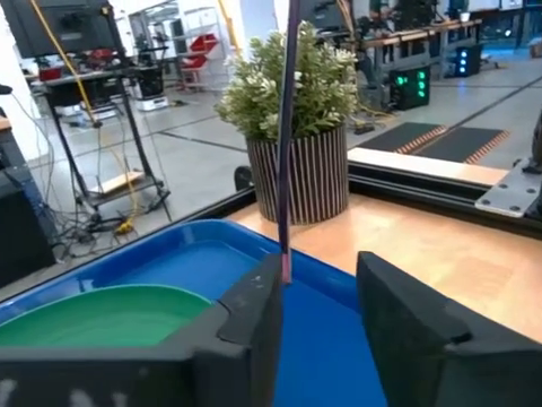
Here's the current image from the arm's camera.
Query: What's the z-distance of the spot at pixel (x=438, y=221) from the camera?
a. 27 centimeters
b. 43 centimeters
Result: b.
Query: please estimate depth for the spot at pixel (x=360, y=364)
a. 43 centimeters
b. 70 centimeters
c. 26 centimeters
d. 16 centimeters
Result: c.
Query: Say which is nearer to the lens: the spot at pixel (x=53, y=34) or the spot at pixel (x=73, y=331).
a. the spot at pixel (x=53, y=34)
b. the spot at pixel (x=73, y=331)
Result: b.
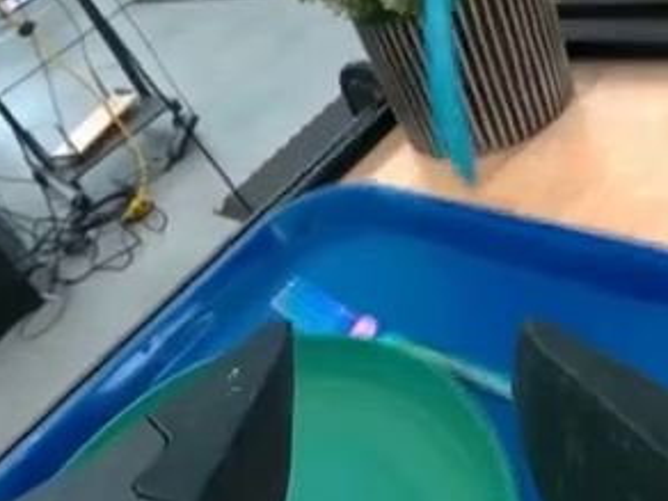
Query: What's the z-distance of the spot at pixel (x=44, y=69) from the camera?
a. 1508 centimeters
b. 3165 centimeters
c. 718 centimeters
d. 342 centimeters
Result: d.
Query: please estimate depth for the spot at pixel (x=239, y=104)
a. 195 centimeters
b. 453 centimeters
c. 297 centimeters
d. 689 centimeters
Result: c.
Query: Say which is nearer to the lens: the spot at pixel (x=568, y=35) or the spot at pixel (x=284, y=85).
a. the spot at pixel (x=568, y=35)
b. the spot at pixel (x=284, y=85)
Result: a.
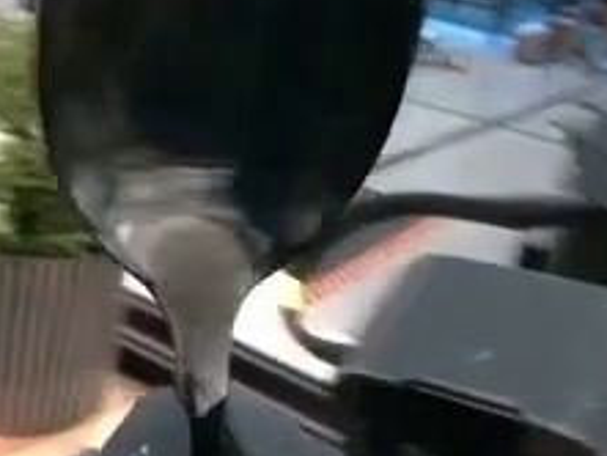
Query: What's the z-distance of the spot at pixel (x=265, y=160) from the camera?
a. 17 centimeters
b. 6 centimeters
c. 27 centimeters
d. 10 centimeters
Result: d.
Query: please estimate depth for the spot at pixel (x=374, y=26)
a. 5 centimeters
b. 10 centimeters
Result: b.
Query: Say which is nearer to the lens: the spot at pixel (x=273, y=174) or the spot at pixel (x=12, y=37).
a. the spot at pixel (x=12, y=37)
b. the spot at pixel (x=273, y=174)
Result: b.
